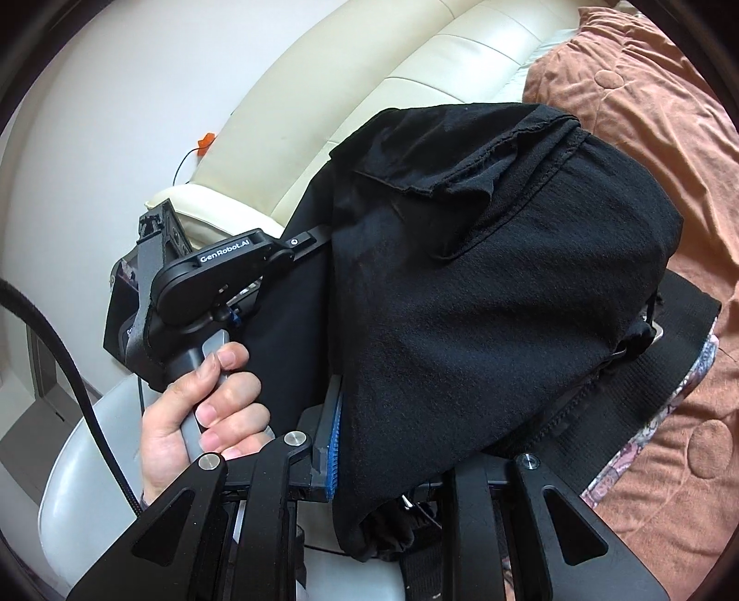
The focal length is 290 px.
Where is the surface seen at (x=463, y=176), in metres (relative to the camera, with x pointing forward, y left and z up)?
(0.102, -0.037, 0.056)

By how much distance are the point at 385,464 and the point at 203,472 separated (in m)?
0.058

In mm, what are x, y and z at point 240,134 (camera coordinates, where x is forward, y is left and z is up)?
(619, 345, 492)

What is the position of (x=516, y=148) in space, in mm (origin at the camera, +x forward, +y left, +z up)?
(95, -61, 70)

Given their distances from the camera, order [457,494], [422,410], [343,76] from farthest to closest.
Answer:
[343,76]
[422,410]
[457,494]

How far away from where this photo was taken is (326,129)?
615 mm

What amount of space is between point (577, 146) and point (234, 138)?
81.6cm

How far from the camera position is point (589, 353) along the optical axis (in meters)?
0.081

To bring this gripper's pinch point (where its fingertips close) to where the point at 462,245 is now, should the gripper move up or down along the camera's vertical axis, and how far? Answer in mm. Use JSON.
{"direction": "up", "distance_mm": 63}

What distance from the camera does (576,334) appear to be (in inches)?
3.31

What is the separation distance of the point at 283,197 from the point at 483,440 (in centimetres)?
75.4

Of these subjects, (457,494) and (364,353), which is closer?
(457,494)

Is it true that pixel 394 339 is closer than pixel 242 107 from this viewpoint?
Yes

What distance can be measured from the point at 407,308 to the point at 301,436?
2.30 inches

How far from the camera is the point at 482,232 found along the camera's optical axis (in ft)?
0.331

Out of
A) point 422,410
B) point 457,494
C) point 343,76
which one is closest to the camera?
point 457,494

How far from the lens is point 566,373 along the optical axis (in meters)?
0.082

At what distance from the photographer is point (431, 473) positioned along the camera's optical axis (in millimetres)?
80

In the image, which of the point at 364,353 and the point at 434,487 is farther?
the point at 364,353

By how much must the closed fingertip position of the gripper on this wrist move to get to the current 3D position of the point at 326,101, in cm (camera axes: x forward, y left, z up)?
(45.5, 10.8, 58.3)

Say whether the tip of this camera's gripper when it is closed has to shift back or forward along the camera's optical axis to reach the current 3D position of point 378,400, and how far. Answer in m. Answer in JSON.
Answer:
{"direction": "back", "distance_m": 0.031}

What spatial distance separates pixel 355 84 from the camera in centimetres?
56.5

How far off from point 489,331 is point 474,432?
34 mm

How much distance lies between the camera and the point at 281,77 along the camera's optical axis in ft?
1.822

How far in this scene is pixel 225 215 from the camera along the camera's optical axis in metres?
0.638

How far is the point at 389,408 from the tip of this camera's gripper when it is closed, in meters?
0.035

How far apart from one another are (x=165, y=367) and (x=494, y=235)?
0.635 ft
